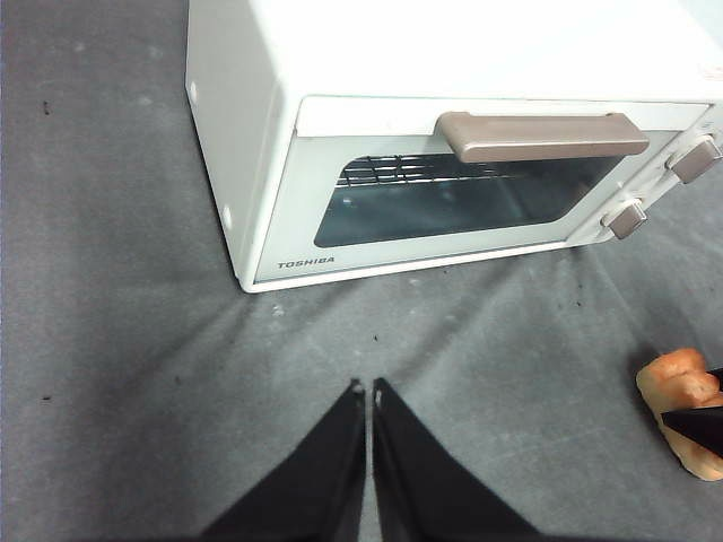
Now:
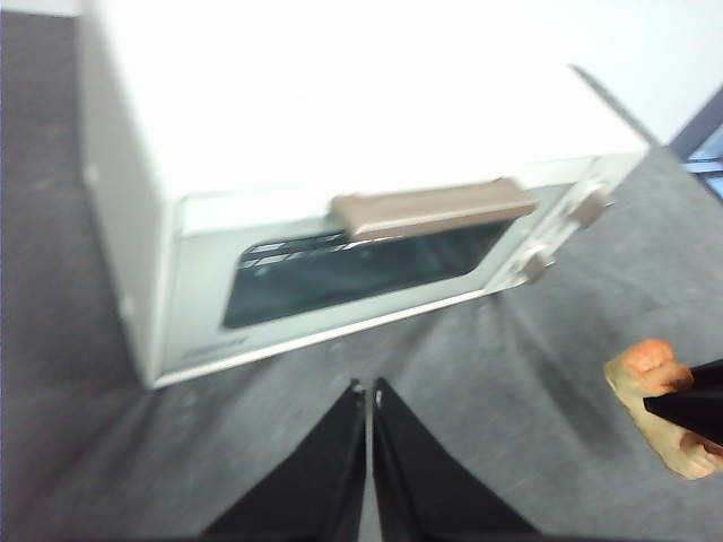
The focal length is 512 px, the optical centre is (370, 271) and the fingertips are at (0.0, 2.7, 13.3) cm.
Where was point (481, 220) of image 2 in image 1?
[587, 153]
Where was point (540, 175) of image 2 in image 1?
[649, 117]
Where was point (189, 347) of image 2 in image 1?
[284, 257]
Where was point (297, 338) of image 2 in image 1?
[380, 265]
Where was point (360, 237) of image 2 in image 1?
[466, 157]
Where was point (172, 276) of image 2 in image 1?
[280, 180]
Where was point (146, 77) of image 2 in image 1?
out of view
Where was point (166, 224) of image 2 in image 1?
[285, 121]
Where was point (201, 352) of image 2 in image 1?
[294, 265]
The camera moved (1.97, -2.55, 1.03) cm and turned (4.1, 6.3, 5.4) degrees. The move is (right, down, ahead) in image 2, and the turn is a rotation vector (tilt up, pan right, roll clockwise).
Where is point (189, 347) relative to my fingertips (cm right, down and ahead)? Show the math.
In image 1: (284, 257)
Lens distortion: small
With the camera's turn undone = (284, 257) rotated by (-4.1, -6.3, -5.4) degrees = (225, 305)
Parallax in y = 305 - 347 = -42 px
Pixels from centre = 305 - 271 = 34 px
Depth = (focal length * move down - pixels from centre * move ahead) / parallax = (512 * (-2.55) - 34 * 1.03) / (-42) = (-1305.6 - 35.02) / (-42) = -1340.62 / (-42) = 31.9 cm
Right of the camera = (x - centre x) * depth / focal length = (189 - 370) * 31.9 / 512 = -11.3 cm
Down from the camera = (y - centre y) * depth / focal length = (347 - 271) * 31.9 / 512 = 4.7 cm
From the fingertips = (right, down, depth) - fingertips = (-11.3, 4.7, 31.9) - (0.0, 2.7, 13.3) = (-11.3, 2.0, 18.6) cm
Would the fingertips close on that exact spot? no
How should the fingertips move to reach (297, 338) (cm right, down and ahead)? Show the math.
In image 1: (380, 265)
Lens distortion: small
With the camera's turn undone = (380, 265) rotated by (-4.1, -6.3, -5.4) degrees = (325, 303)
Parallax in y = 303 - 338 = -35 px
Pixels from centre = 303 - 271 = 32 px
Depth = (focal length * move down - pixels from centre * move ahead) / parallax = (512 * (-2.55) - 32 * 1.03) / (-35) = (-1305.6 - 32.96) / (-35) = -1338.56 / (-35) = 38.2 cm
Right of the camera = (x - centre x) * depth / focal length = (297 - 370) * 38.2 / 512 = -5.4 cm
Down from the camera = (y - centre y) * depth / focal length = (338 - 271) * 38.2 / 512 = 5.0 cm
From the fingertips = (right, down, depth) - fingertips = (-5.4, 5.0, 38.2) - (0.0, 2.7, 13.3) = (-5.4, 2.3, 24.9) cm
Would the fingertips close on that exact spot? no
